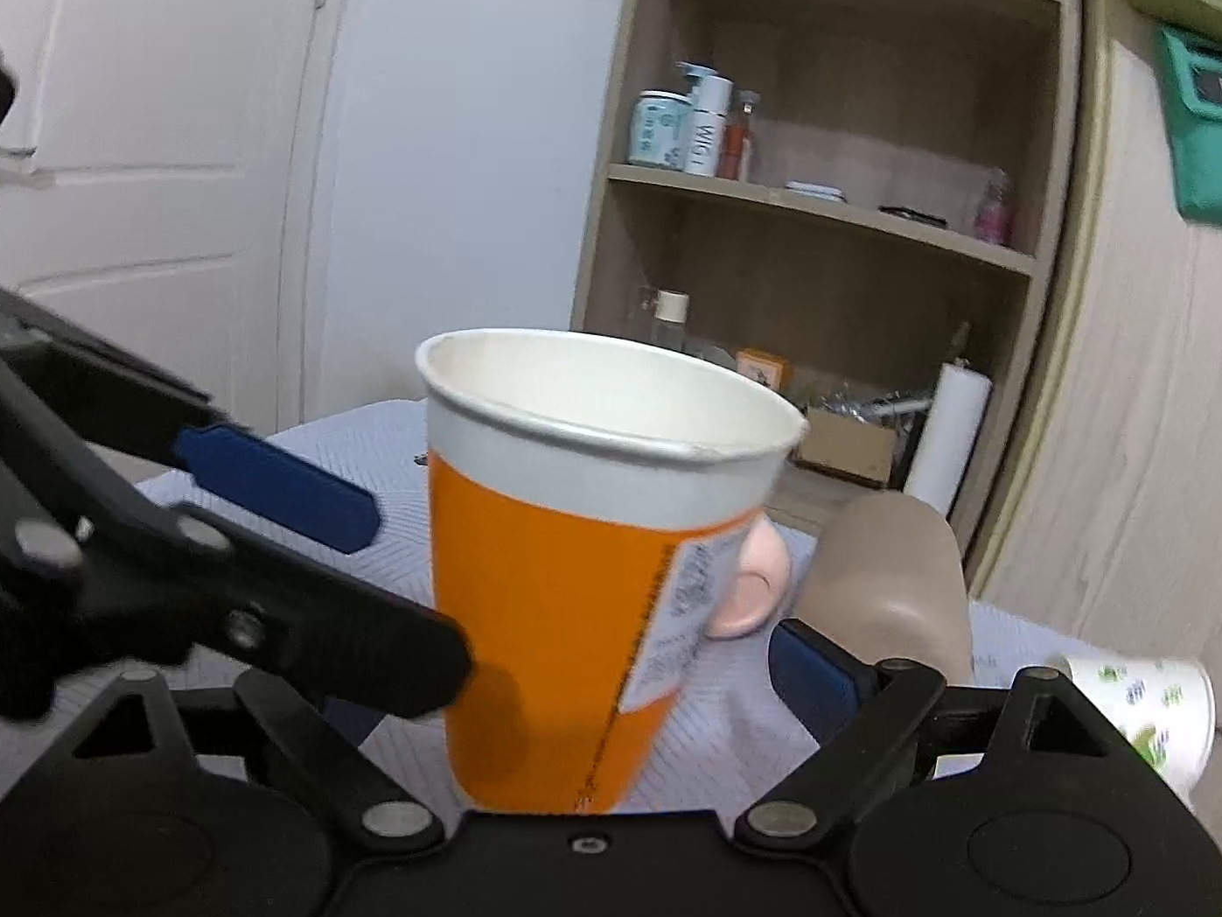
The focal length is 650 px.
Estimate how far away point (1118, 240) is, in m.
0.38
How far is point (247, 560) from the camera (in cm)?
7.8
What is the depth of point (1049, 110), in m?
0.45
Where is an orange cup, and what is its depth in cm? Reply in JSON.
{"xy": [603, 476], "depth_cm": 11.2}
